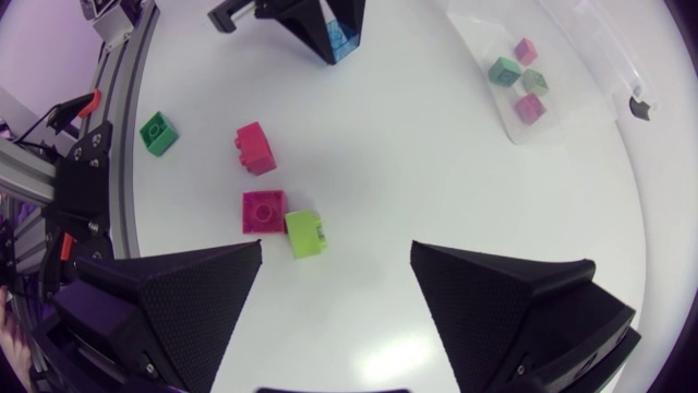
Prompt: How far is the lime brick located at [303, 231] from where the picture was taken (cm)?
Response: That's 16.5 centimetres.

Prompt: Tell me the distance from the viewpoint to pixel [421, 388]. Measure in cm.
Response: Pixel [421, 388] sits about 15.9 centimetres away.

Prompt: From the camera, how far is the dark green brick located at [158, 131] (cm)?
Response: Depth: 19.2 centimetres.

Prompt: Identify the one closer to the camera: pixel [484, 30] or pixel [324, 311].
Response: That's pixel [324, 311].

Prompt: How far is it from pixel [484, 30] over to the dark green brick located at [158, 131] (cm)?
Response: About 41.6 centimetres.

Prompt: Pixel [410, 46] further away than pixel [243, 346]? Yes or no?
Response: Yes

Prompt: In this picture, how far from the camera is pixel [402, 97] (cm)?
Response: 23.4 centimetres.

